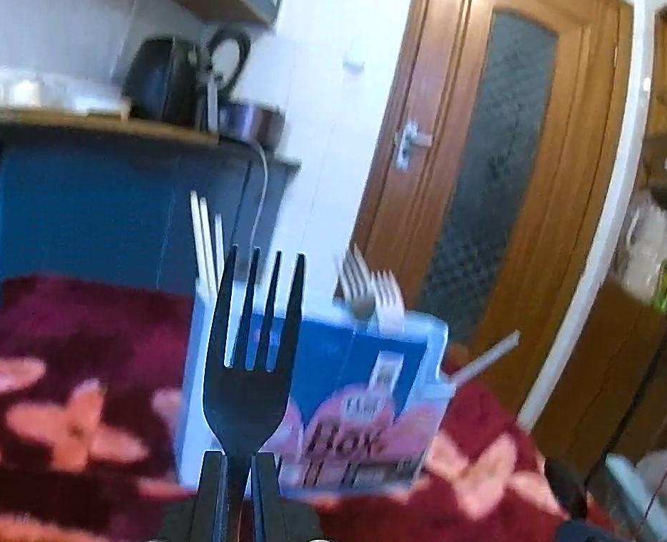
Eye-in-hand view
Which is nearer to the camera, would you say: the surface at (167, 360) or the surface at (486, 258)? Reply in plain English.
For the surface at (167, 360) versus the surface at (486, 258), closer to the camera is the surface at (167, 360).
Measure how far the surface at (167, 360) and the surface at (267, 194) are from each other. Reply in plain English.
Taking depth into account, the surface at (167, 360) and the surface at (267, 194) are 1152 mm apart.
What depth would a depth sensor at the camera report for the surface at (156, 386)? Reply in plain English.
Measured from the camera, the surface at (156, 386) is 322 mm away.
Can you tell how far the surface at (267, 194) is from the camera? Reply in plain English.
From the lens, the surface at (267, 194) is about 1465 mm away.
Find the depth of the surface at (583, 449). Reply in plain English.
The depth of the surface at (583, 449) is 1069 mm.
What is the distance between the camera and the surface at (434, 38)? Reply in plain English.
The camera sees the surface at (434, 38) at a depth of 1428 mm.
